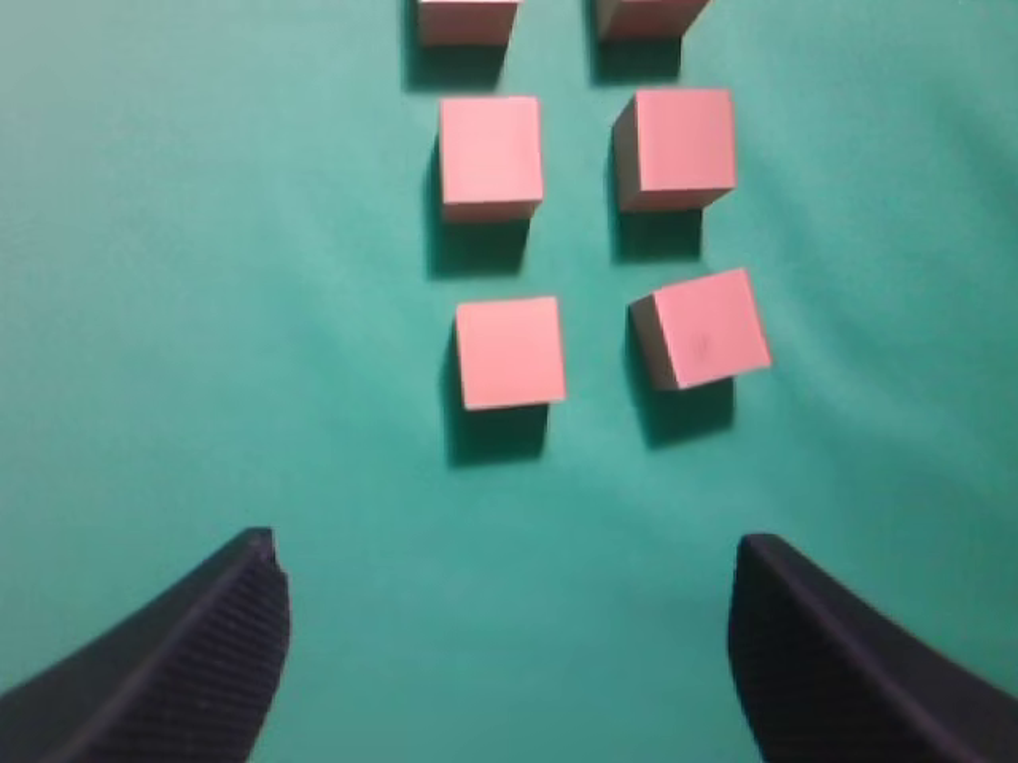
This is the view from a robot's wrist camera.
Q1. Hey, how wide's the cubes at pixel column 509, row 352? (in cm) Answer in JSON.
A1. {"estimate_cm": 3.1}

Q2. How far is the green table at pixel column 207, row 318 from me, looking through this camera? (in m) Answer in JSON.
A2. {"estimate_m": 0.248}

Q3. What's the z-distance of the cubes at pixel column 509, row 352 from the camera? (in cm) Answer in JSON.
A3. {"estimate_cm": 22.9}

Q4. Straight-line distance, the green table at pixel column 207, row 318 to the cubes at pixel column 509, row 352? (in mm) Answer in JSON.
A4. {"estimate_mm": 98}

